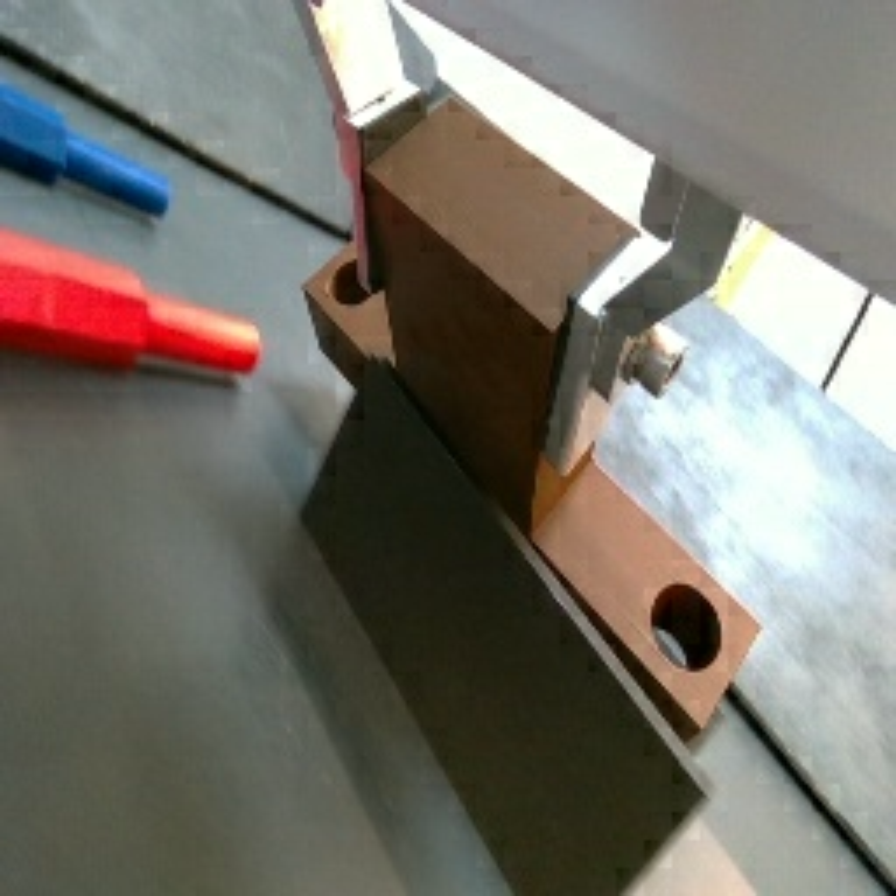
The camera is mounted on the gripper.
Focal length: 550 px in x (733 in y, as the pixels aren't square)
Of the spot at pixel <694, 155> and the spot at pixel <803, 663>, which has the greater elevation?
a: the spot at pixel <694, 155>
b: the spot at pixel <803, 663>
a: the spot at pixel <694, 155>
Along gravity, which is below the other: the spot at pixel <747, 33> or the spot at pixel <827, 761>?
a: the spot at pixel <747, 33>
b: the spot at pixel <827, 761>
b: the spot at pixel <827, 761>
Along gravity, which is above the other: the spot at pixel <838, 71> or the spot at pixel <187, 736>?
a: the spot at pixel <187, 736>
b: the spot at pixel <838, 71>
b: the spot at pixel <838, 71>
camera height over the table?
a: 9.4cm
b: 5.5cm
a: 9.4cm
